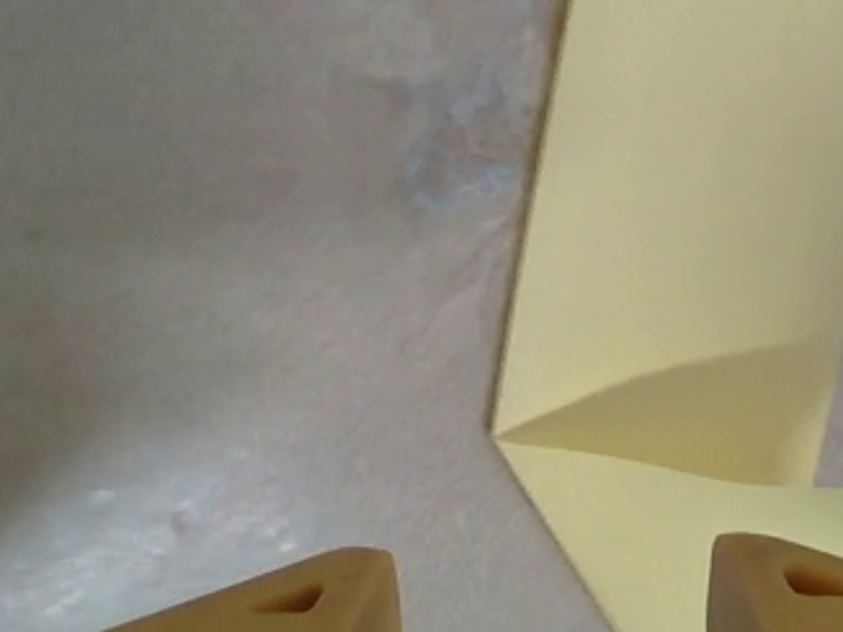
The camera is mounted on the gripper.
[request] fingertips to the paper at (728, 119), forward component along the approach axis only?
[reply] ~9.4 cm
[request] What lateral offset do the fingertips have to make up to be aligned with the paper at (728, 119)?
[reply] 3.2 cm to the right
